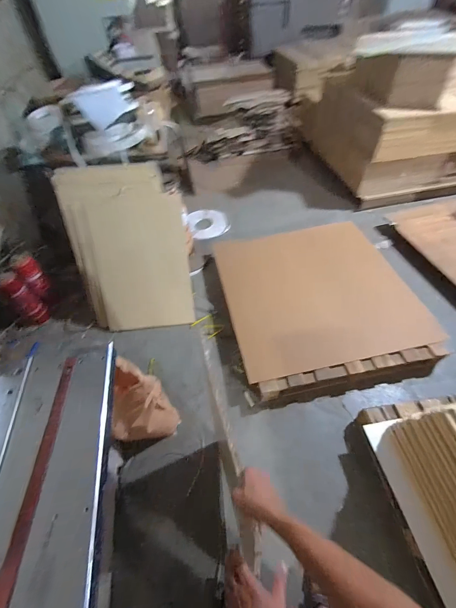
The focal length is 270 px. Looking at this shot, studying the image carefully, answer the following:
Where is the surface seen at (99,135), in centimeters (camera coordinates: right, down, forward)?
(-72.8, -95.0, 155.2)

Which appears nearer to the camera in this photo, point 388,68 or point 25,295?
point 25,295

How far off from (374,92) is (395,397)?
2.21m

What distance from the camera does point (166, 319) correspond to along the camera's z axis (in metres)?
1.82

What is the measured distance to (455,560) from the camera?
0.90 meters

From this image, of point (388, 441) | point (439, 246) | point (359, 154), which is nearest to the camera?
point (388, 441)

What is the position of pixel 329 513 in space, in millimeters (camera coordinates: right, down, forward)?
(445, 921, 1205)

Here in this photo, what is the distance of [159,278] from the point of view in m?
1.82

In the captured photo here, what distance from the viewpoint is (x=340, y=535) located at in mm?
1155

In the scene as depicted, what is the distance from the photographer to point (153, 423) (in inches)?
52.27

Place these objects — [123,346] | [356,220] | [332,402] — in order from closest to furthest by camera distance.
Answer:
[332,402] < [123,346] < [356,220]

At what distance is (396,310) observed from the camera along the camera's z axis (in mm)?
1475

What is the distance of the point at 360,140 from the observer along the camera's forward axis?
7.008 feet

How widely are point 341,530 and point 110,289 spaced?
67.26 inches

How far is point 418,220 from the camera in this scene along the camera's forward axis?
77.56 inches

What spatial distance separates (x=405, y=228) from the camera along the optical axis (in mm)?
2060

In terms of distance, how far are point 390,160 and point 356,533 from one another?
239.2cm

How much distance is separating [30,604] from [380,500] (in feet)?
4.00

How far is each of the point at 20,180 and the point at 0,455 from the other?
187.8 cm

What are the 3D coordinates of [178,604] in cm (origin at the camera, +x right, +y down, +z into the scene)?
(-18.5, 112.3, 102.8)

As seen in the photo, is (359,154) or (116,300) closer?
(116,300)

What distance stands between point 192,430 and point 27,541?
2.977ft

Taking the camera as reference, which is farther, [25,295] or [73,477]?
[25,295]
